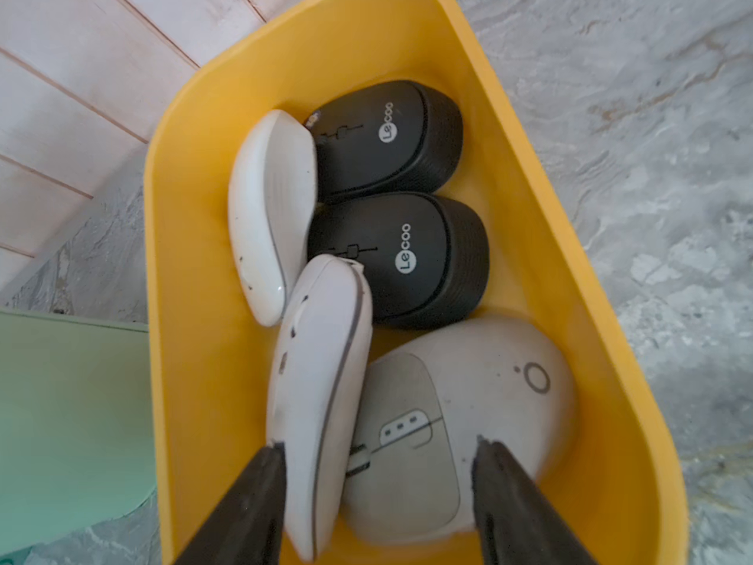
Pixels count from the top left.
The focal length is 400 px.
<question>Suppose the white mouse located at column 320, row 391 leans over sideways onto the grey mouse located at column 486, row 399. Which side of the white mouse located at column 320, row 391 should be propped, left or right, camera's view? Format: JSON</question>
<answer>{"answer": "right"}</answer>
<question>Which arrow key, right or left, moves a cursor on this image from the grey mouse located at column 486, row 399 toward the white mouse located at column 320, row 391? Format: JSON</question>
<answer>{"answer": "left"}</answer>
